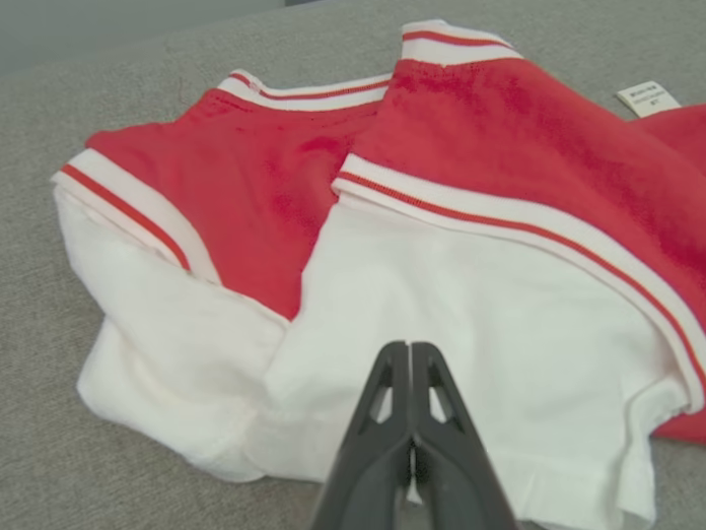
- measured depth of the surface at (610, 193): 7 in
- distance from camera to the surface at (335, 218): 7 in
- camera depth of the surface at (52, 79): 11 in
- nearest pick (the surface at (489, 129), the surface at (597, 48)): the surface at (489, 129)
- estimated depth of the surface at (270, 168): 8 in
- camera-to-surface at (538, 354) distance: 5 in
